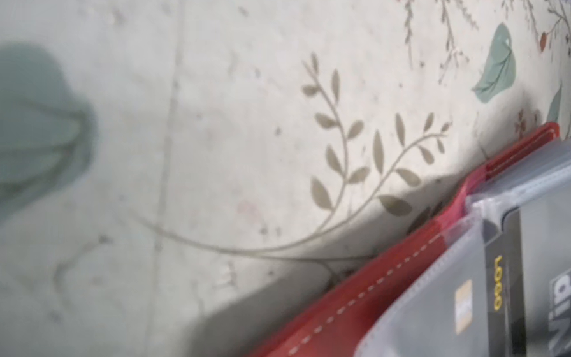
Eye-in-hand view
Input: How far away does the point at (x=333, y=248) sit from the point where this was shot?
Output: 3.3 inches
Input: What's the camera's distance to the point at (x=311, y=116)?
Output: 3.2 inches
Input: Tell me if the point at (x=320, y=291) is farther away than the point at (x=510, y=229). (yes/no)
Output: no
